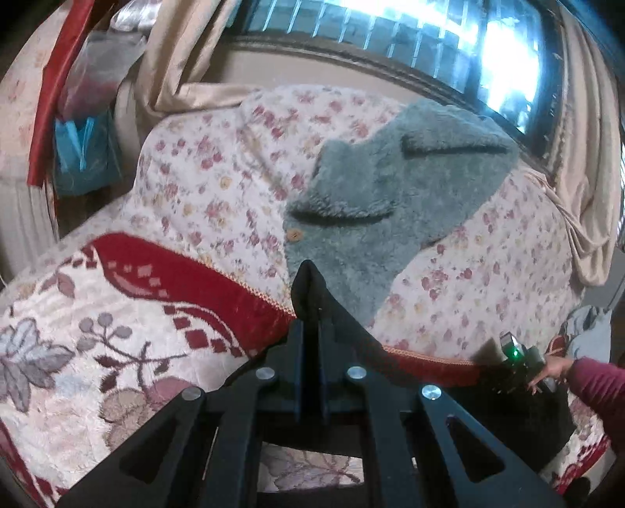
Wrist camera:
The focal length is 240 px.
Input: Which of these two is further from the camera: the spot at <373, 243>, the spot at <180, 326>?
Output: The spot at <373, 243> lies farther out.
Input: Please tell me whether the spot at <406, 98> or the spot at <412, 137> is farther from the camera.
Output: The farther one is the spot at <406, 98>.
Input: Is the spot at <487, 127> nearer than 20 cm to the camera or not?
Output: no
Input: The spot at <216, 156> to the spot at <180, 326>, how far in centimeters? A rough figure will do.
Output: Looks like 32 cm.
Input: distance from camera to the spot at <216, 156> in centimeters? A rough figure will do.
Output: 41 cm, roughly.
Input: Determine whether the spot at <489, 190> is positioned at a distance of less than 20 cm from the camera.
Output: no
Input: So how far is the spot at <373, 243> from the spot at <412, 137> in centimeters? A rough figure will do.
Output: Roughly 20 cm in a straight line.
